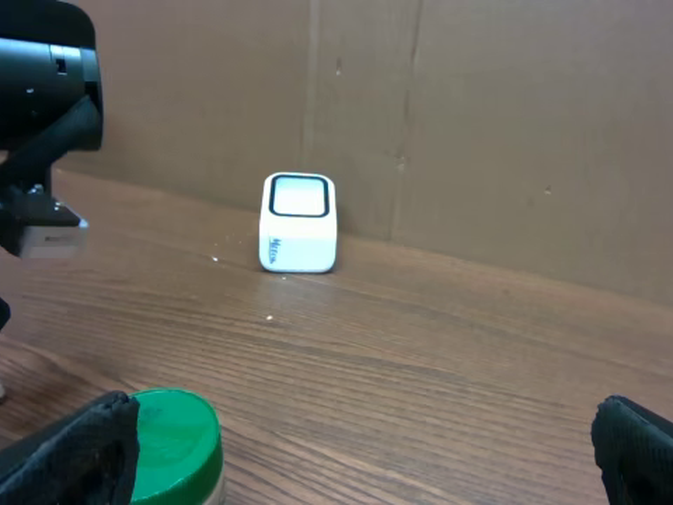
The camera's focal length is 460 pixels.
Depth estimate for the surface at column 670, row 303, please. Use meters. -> 0.533 meters.
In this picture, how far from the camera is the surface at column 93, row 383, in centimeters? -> 36.6 centimeters.
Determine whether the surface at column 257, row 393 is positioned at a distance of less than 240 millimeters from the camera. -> No.
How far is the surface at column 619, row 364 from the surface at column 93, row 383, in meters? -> 0.466 meters.
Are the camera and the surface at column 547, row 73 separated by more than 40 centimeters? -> Yes.
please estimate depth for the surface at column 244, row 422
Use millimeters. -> 337 millimeters.
